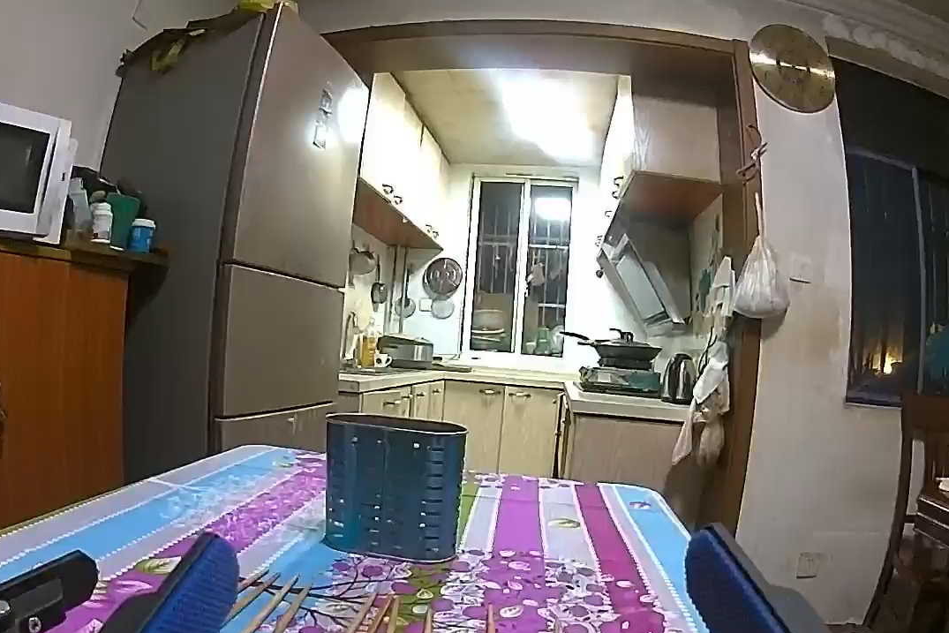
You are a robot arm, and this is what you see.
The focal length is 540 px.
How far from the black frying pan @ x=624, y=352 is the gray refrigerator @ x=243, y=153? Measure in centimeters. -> around 190.4 cm
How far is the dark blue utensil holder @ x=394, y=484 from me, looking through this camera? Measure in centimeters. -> around 53.7 cm
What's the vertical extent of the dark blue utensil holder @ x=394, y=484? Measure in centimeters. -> around 13.6 cm
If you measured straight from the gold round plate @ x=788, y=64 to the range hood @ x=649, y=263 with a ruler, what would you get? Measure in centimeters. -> around 117.3 cm
